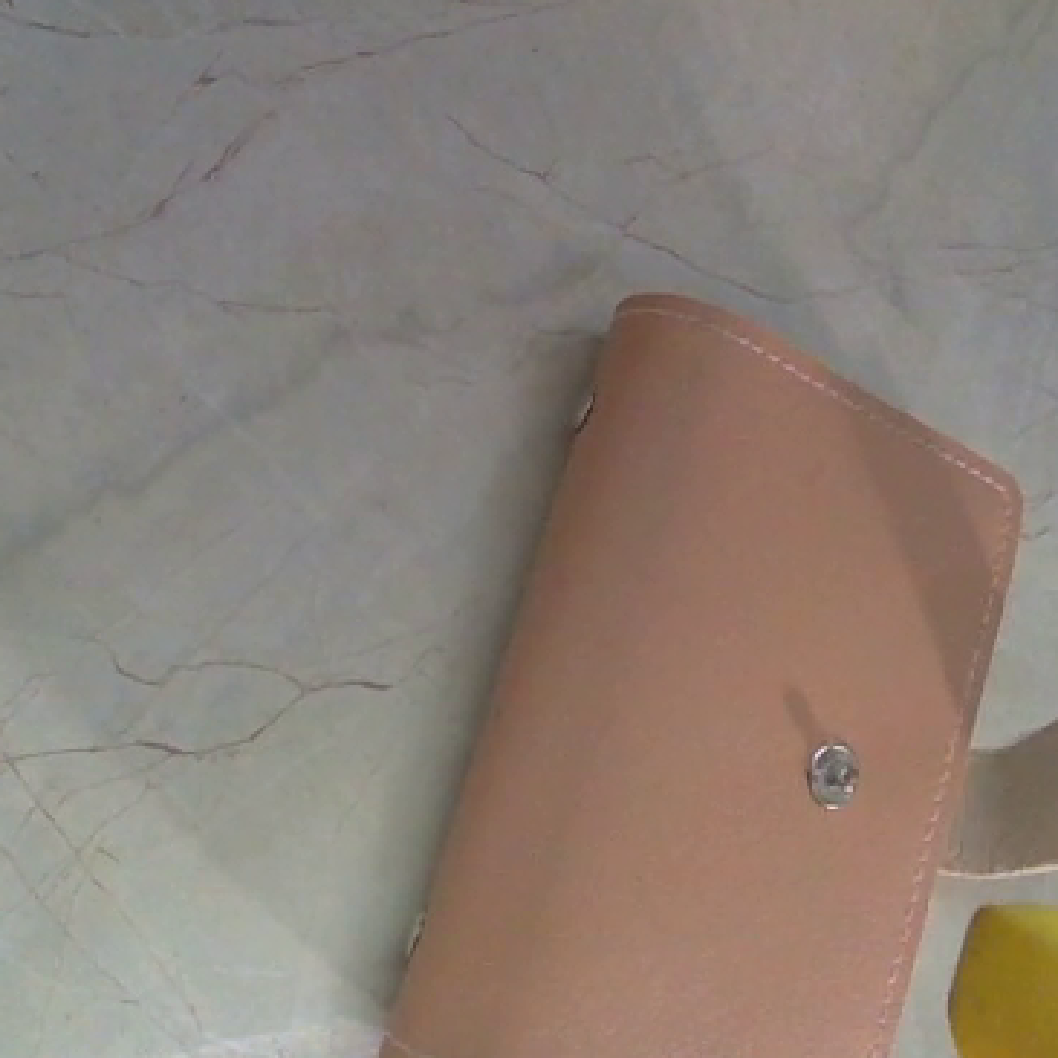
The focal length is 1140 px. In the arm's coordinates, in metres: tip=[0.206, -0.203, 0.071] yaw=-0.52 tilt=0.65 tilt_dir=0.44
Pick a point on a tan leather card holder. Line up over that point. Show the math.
Tan leather card holder: at (709, 807)
Where the gripper would land: (208, 850)
Offset right in the picture: about 0.061 m
Offset up in the picture: about 0.005 m
Picture right, in the arm's axes = (cos(yaw), sin(yaw)) = (cos(-0.52), sin(-0.52)) = (0.868, -0.497)
Picture up, in the arm's axes = (-sin(yaw), cos(yaw)) = (0.497, 0.868)
Move = offset right * picture right + offset up * picture up = 0.061 * (0.868, -0.497) + 0.005 * (0.497, 0.868) = (0.055, -0.026) m
Target = tip + move = (0.206, -0.203) + (0.055, -0.026) = (0.261, -0.229) m
Distance to move = sqrt(0.055^2 + (-0.026)^2) = 0.061 m
Already lined up (within 0.02 m)? 0.061 >= 0.02, so no
